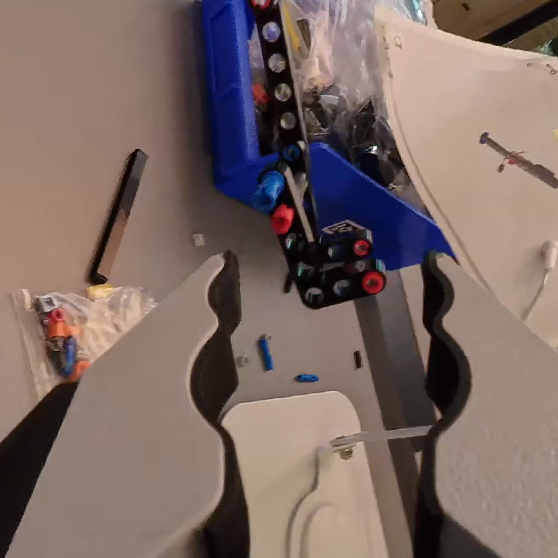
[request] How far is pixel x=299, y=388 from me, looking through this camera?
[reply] 451 millimeters.
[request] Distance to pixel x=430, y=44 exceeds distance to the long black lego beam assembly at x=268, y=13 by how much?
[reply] 292 millimeters.
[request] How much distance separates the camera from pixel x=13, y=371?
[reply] 287 millimeters.
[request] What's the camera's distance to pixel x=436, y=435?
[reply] 80 millimeters.
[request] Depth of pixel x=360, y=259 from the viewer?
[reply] 144 millimeters.
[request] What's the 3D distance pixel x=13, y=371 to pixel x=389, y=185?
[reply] 299 millimeters.
